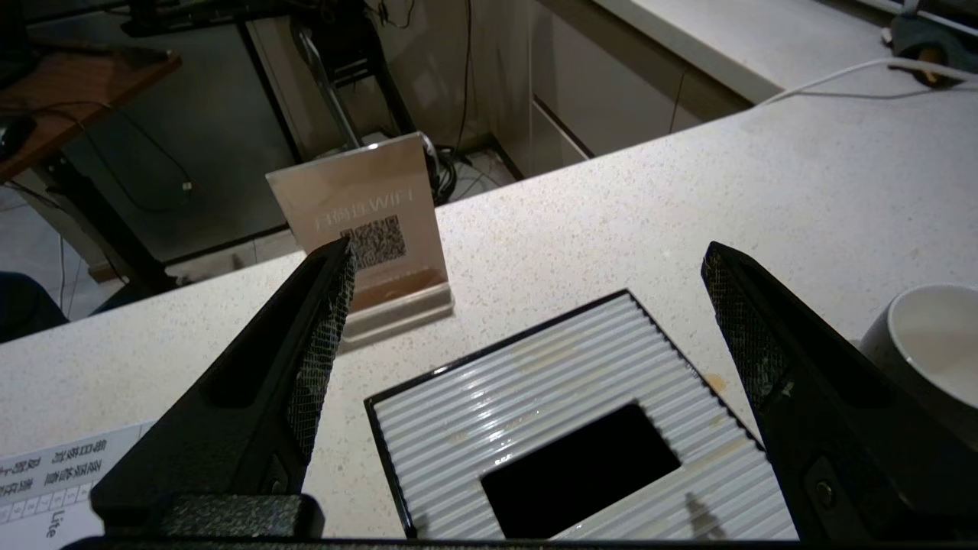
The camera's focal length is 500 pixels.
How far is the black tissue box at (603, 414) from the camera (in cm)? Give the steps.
Physical span ~ 14.6 cm
Endpoints: (368, 416), (732, 414)
Span in pixels = sqrt((732 - 368)**2 + (416 - 414)**2) = 364 px
Depth = focal length * physical span / span in pixels = 500 * 14.6 / 364 = 20.1 cm
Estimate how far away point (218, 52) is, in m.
1.323
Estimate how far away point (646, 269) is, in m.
0.444
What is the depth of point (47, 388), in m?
0.397
